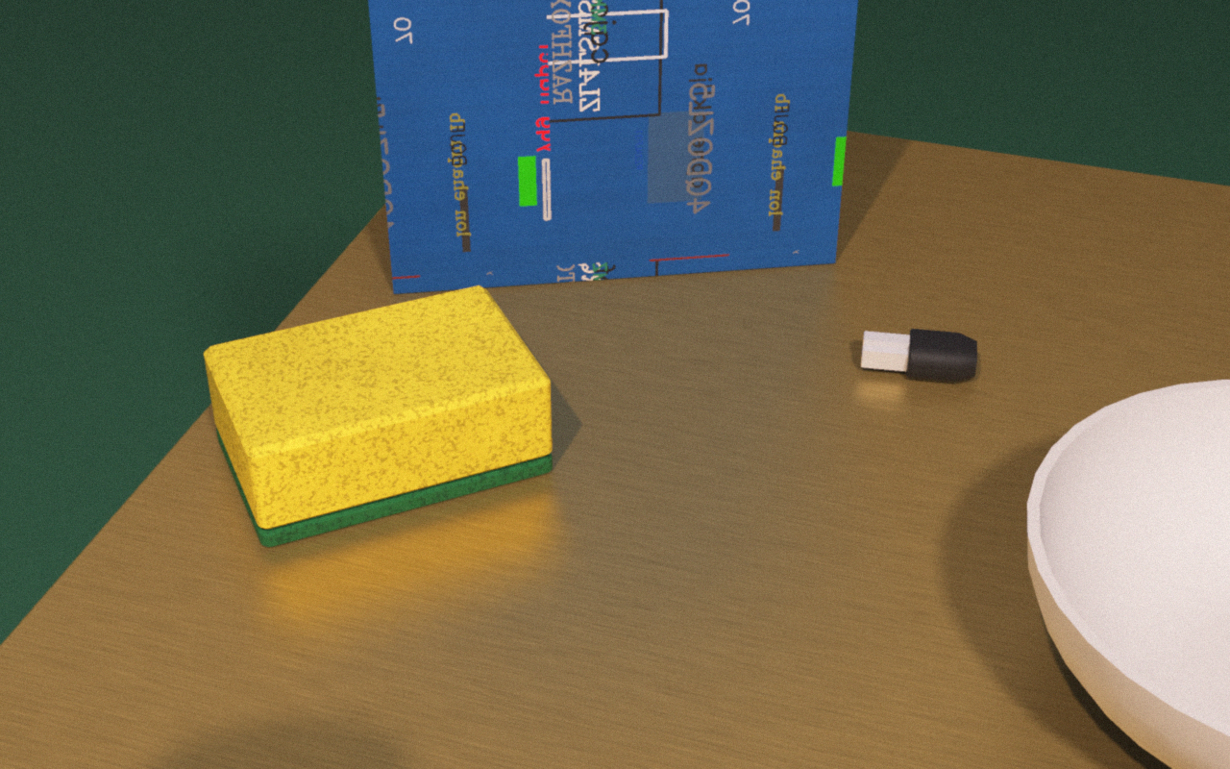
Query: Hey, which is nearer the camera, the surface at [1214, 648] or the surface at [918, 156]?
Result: the surface at [1214, 648]
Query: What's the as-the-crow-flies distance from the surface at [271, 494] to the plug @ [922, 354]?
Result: approx. 213 mm
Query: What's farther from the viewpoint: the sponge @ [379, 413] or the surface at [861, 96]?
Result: the surface at [861, 96]
